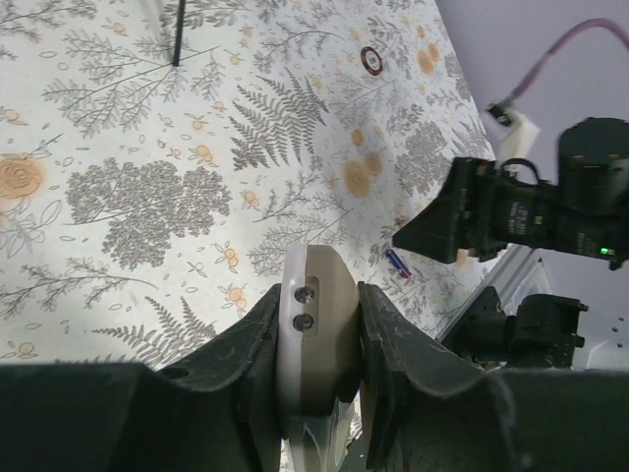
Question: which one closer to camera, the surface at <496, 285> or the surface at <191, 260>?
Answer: Depth-wise, of the surface at <496, 285> and the surface at <191, 260>, the nearer is the surface at <191, 260>.

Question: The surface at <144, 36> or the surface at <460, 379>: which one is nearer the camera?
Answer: Between the surface at <460, 379> and the surface at <144, 36>, the nearer to the camera turns out to be the surface at <460, 379>.

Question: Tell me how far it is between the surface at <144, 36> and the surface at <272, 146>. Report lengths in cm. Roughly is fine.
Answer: distance from the surface at <144, 36> to the surface at <272, 146> is roughly 15 cm

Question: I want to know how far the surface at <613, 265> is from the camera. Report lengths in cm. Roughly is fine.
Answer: From where the picture was taken, the surface at <613, 265> is about 35 cm away.

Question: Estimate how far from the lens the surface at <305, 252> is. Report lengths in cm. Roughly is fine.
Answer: The distance from the camera to the surface at <305, 252> comes out to 12 cm.

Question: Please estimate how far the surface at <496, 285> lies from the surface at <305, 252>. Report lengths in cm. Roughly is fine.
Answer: The estimated distance from the surface at <305, 252> to the surface at <496, 285> is 64 cm.

